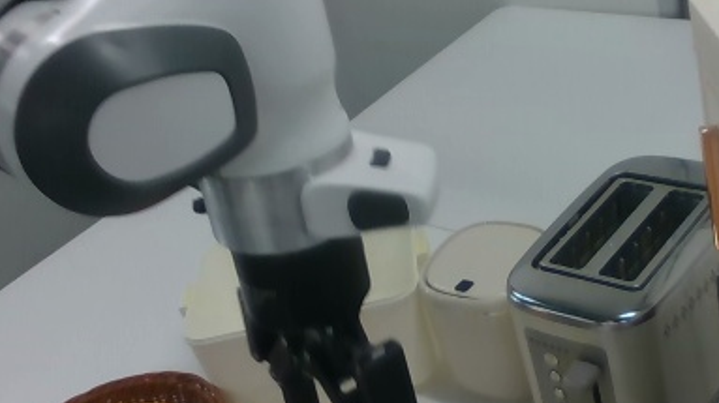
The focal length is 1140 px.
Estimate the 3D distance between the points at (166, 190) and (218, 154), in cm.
3.0
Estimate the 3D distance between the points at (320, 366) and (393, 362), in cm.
5.1
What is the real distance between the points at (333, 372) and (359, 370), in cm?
4.0
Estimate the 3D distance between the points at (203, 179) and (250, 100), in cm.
6.7
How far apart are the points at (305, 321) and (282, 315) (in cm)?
1.3
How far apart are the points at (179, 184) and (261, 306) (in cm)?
11.8
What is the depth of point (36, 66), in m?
0.505
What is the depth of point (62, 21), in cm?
52.3
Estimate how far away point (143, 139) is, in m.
0.519
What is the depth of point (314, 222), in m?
0.603
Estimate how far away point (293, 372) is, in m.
0.741
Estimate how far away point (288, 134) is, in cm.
58.4
